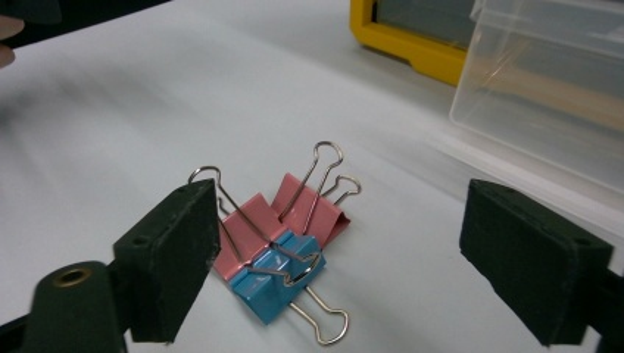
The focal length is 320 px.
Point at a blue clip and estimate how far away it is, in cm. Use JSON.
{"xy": [270, 283], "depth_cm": 14.8}
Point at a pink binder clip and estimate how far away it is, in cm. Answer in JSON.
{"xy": [312, 216], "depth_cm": 17.1}
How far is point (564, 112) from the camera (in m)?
0.226
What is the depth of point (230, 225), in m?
0.163
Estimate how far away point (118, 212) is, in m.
0.197
